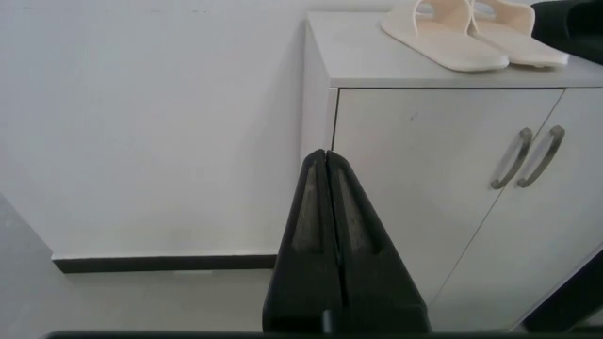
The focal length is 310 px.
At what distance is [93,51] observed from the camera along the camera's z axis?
37.8cm

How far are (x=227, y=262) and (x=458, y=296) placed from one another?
0.469 metres

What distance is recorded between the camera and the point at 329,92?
8.38 inches

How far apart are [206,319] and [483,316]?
0.515 meters

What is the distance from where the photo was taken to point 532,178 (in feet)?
0.888

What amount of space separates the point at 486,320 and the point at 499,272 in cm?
17.2

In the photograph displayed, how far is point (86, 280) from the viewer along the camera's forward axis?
0.679 m

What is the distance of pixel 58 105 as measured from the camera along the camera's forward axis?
426mm

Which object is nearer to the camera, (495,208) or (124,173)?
(495,208)

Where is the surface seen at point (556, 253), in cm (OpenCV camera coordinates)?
(32.2, 10.0, 38.2)

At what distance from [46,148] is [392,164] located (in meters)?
0.518

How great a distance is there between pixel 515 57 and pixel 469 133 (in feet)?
0.204

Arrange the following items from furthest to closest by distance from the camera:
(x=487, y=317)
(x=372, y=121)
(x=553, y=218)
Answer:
(x=487, y=317) > (x=553, y=218) > (x=372, y=121)

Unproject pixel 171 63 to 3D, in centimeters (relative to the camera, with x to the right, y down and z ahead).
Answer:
(-16.5, -14.2, 39.3)

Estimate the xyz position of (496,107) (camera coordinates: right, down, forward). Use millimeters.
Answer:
(147, -50, 228)

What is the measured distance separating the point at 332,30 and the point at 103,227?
57.7 cm

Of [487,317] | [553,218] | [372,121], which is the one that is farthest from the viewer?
[487,317]

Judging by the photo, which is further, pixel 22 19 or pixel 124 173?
pixel 124 173

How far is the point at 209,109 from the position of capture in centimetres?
44.0

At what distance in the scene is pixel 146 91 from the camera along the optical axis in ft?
1.367

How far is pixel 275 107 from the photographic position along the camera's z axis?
443 mm

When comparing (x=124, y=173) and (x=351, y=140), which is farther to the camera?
(x=124, y=173)

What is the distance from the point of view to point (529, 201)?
30.5 cm
